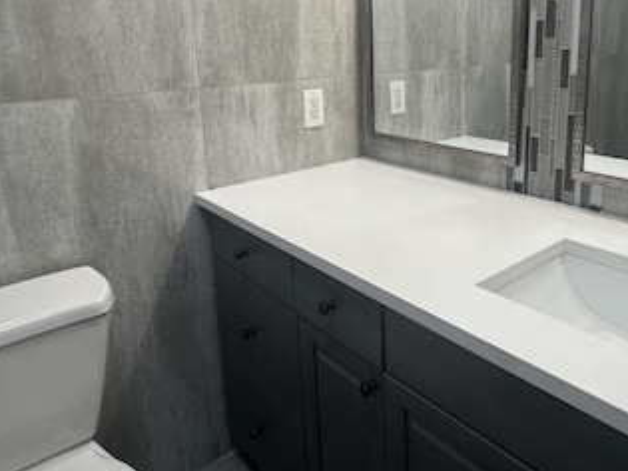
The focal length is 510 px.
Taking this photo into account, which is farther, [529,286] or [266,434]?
[266,434]

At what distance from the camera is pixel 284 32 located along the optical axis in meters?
1.61

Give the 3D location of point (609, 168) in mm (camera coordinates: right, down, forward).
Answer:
(731, -164, 1177)

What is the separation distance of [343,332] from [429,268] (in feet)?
0.82

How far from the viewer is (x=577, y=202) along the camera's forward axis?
127cm

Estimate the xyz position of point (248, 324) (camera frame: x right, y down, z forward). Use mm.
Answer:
(-173, 235, 1589)

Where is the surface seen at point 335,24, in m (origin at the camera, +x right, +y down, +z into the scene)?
(0.08, -0.74, 1.71)

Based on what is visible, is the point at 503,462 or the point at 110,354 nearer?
the point at 503,462

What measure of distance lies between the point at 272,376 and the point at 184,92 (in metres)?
0.84

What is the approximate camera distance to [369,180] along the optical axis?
1.66 m

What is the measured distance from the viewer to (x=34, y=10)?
4.06 ft

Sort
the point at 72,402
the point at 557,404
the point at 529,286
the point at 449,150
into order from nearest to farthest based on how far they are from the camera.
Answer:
1. the point at 557,404
2. the point at 529,286
3. the point at 72,402
4. the point at 449,150

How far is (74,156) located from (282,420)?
0.90 m

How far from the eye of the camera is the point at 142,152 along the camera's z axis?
1.49 metres

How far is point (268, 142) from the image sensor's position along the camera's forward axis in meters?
1.70

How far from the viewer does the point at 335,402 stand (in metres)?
1.27

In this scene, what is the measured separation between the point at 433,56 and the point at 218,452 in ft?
4.93

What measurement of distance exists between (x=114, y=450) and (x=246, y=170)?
0.89 meters

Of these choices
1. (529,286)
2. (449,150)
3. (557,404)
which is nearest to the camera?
(557,404)

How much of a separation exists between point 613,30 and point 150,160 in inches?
49.9

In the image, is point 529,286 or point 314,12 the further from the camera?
point 314,12

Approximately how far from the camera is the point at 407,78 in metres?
1.68

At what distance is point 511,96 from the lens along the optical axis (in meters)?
1.32
